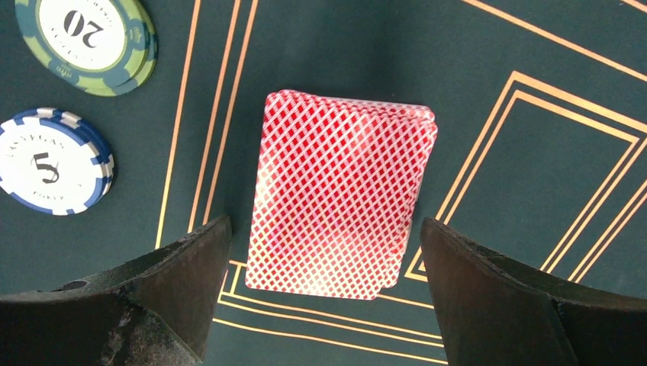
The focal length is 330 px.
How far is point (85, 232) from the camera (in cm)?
14.8
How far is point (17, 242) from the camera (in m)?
0.148
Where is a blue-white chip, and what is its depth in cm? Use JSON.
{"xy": [53, 167], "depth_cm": 12.5}
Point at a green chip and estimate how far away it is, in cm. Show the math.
Location: (84, 34)
Endpoints: (27, 44), (146, 44)
Span in the image = 146 - 27 = 119 px
Actual span ~ 3.8 cm
Depth = focal length * actual span / span in the image = 330 * 3.8 / 119 = 10.5 cm
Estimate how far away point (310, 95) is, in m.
0.124
